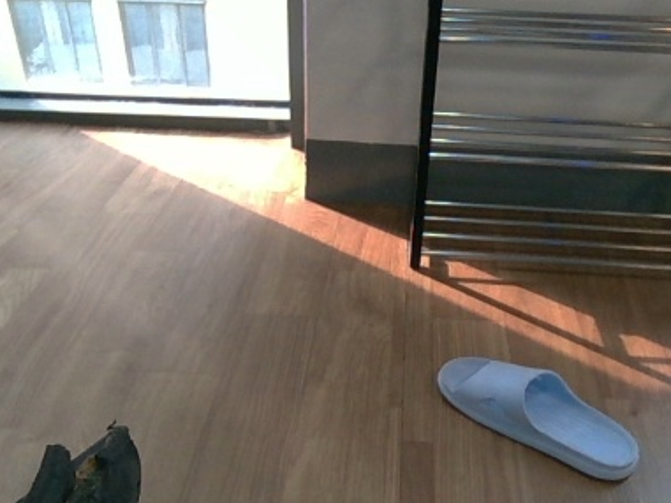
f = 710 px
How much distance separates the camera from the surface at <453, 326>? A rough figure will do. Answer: 98 centimetres
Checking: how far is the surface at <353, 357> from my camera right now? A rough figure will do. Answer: 92 centimetres
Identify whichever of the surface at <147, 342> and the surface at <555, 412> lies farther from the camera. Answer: the surface at <147, 342>
